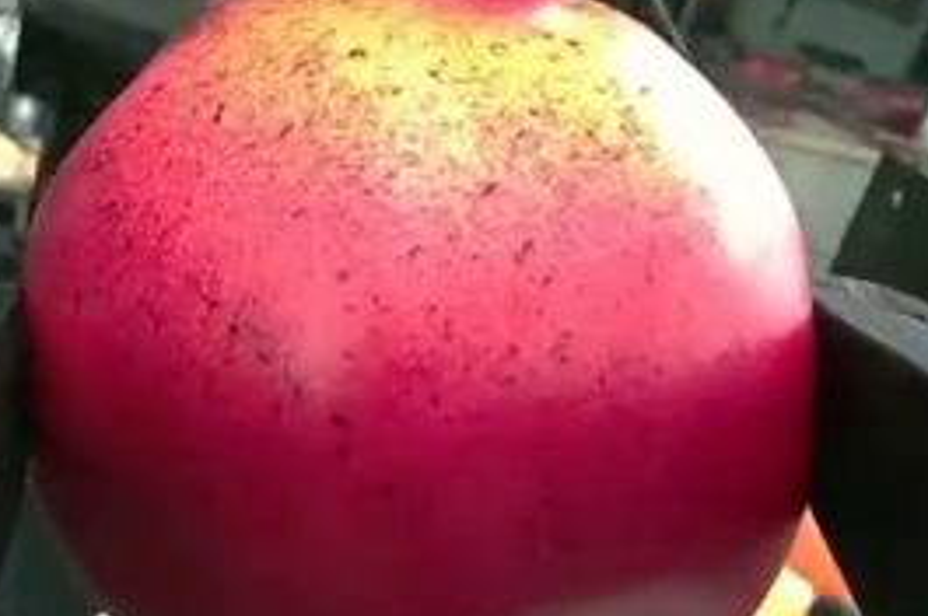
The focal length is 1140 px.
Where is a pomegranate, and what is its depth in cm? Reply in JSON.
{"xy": [418, 278], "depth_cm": 8.5}
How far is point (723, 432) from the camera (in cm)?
8.8
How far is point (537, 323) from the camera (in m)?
0.085
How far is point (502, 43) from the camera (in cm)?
9.4
